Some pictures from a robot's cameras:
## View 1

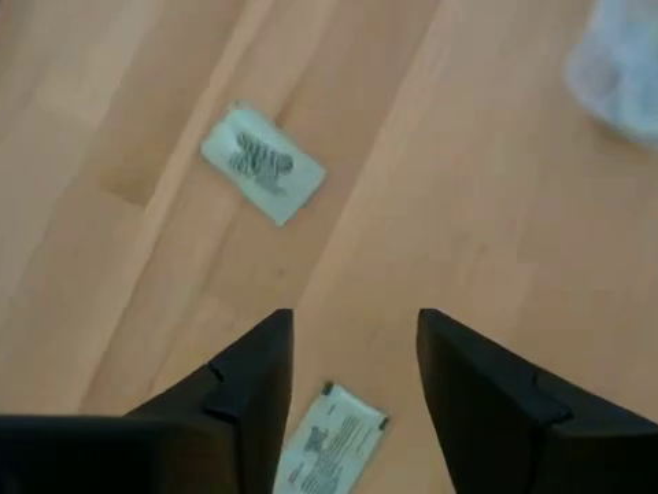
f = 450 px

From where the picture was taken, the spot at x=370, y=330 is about 20.8 centimetres away.
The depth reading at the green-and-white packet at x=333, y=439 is 20.0 centimetres.
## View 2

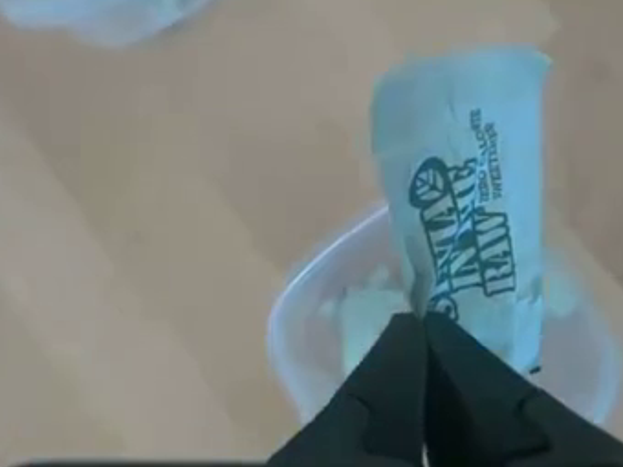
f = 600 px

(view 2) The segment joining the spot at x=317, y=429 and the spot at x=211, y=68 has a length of 19.9 centimetres.
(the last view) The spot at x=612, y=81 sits 20.5 centimetres from the camera.
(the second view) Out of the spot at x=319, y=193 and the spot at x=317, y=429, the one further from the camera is the spot at x=319, y=193.
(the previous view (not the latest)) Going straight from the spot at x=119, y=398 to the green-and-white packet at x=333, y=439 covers 10.5 centimetres.
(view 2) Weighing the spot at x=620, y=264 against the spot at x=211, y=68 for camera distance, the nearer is the spot at x=620, y=264.
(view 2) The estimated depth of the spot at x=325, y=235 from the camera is 22.3 centimetres.
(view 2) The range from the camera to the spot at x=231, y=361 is 22.7 centimetres.
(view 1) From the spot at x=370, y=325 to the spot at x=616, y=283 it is 11.2 centimetres.
